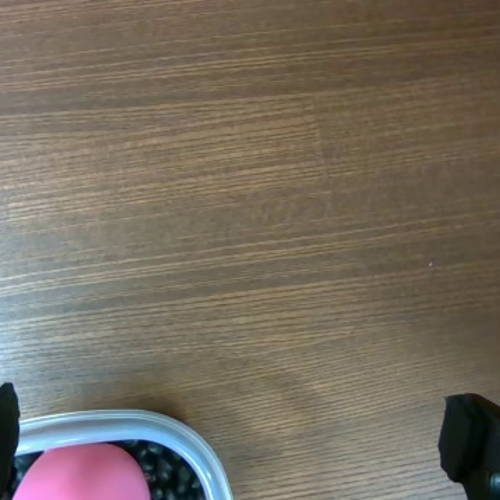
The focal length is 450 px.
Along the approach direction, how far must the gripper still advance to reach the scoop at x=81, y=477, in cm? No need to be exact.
7 cm.
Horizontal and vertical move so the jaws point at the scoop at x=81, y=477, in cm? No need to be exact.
7 cm left, 10 cm down.
